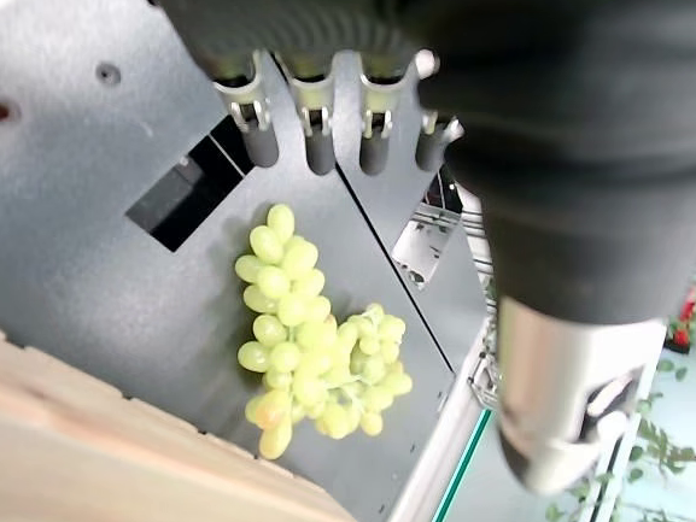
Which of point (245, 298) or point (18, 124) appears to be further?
point (245, 298)

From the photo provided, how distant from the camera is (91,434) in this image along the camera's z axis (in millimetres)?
146

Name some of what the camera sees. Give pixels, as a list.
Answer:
- green grapes (310, 353)

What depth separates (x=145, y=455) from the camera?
0.535 feet

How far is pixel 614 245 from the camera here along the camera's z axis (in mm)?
52

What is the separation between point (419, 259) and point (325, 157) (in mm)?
294

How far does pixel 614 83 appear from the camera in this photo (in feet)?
0.141

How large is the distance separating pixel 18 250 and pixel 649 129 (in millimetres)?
228

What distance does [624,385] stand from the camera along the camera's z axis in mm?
67

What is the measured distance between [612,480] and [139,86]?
2.827 ft

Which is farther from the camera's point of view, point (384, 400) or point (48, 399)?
point (384, 400)

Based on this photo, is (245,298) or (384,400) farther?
(384,400)

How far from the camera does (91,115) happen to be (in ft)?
0.622

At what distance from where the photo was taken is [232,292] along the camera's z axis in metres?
0.266

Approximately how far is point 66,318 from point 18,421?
8.7 centimetres

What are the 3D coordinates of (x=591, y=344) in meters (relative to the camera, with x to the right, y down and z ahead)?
(0.041, 0.014, 0.062)

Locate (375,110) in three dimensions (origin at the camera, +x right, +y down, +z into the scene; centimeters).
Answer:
(1.0, -5.5, 14.1)

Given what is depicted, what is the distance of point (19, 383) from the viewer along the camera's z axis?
145 millimetres
